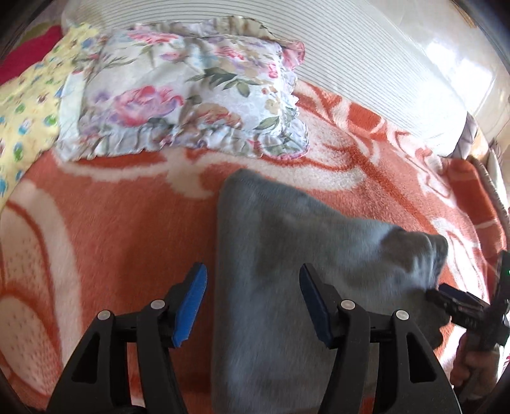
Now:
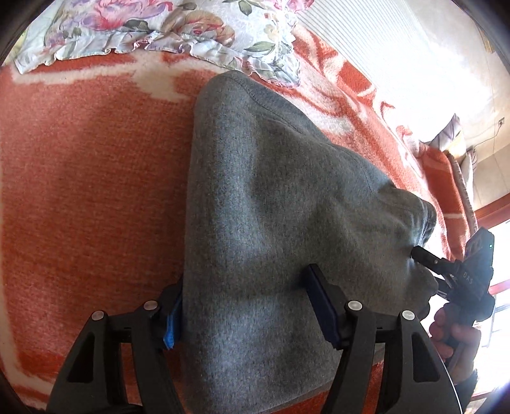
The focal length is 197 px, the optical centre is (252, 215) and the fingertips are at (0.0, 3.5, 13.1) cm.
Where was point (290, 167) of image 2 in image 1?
[285, 251]
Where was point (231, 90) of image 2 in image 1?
[240, 193]
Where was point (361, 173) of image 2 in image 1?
[354, 235]
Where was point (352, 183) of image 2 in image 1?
[343, 248]
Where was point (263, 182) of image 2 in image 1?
[269, 265]
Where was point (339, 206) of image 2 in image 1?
[332, 271]
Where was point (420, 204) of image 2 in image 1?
[427, 243]
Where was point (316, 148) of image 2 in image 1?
[307, 231]
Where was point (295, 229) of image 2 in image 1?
[295, 292]
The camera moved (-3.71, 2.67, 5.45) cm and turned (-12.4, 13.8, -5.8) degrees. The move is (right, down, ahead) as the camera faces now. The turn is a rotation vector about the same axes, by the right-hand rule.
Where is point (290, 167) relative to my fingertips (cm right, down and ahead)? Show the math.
In image 1: (285, 251)
Lens distortion: small
Without the rotation = (285, 251) rotated by (12.4, -13.8, 5.8) degrees = (235, 208)
Shift in x = 235 - 290 = -55 px
Pixels from centre = 235 - 252 = -17 px
Depth = (focal length * move right - pixels from centre * move ahead) / shift = (197 * (-3.71) - (-17) * 5.45) / (-55) = (-730.87 - (-92.65)) / (-55) = -638.22 / (-55) = 11.6 cm
Right of the camera = (x - centre x) * depth / focal length = (290 - 252) * 11.6 / 197 = 2.2 cm
Down from the camera = (y - centre y) * depth / focal length = (167 - 215) * 11.6 / 197 = -2.8 cm
Offset = (right, down, depth) - fingertips = (2.2, -2.8, 11.6) - (0.0, 3.5, 13.1) = (2.2, -6.3, -1.5) cm
Between the fingers? no
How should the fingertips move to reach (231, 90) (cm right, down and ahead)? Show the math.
In image 1: (240, 193)
Lens distortion: too large to triangulate
Depth ≈ 12.2 cm
Right of the camera ≈ -1.5 cm
Down from the camera ≈ -9.1 cm
Offset = (right, down, depth) - fingertips = (-1.5, -9.1, 12.2) - (0.0, 3.5, 13.1) = (-1.5, -12.6, -0.9) cm
Between the fingers? no
